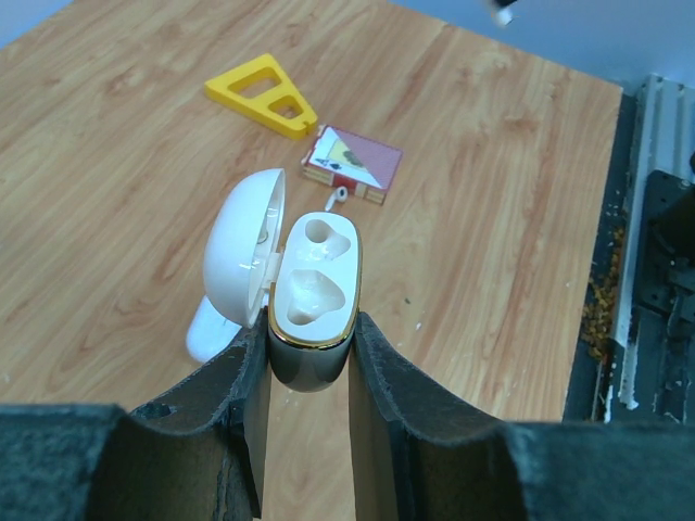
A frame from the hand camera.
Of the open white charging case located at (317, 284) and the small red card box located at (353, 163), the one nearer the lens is the open white charging case.
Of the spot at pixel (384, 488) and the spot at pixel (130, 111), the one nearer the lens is the spot at pixel (384, 488).
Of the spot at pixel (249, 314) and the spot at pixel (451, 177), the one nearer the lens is the spot at pixel (249, 314).
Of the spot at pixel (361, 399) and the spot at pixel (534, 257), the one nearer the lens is the spot at pixel (361, 399).
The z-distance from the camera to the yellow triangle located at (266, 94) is fifty-three centimetres.
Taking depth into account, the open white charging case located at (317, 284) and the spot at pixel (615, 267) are forty-eight centimetres apart.
